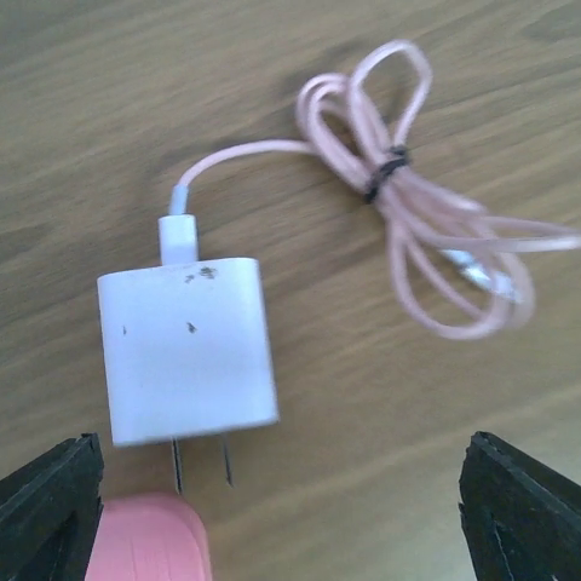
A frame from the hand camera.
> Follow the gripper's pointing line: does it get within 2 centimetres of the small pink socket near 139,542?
no
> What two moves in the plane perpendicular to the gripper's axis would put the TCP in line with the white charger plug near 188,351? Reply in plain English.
Needs 2.3 centimetres to the left and 0.9 centimetres up to point at the white charger plug near 188,351.
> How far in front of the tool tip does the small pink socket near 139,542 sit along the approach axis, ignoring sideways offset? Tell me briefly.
0.8 centimetres along the approach axis.
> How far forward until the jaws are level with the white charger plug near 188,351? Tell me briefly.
About 2.9 centimetres, forward only.
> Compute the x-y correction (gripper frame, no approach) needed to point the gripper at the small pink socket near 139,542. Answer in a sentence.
It's 3.5 centimetres to the left and 3.5 centimetres down in the gripper's frame.
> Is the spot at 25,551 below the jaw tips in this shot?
Yes.
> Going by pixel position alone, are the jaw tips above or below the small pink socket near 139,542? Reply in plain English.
In the image, the jaw tips are above the small pink socket near 139,542.
